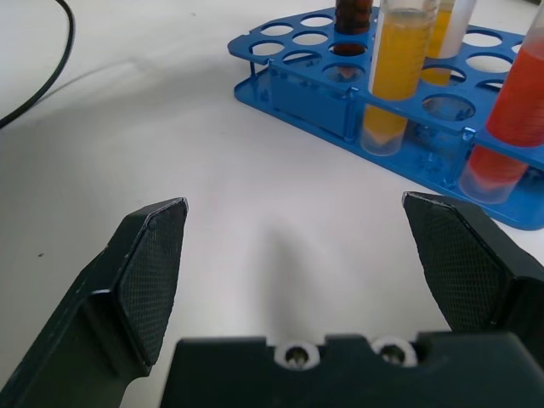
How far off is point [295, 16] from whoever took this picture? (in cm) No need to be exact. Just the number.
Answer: 29
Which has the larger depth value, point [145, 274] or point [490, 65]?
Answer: point [490, 65]
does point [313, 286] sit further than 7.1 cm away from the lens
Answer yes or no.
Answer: yes
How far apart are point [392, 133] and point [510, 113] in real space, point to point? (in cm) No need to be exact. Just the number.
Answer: 6
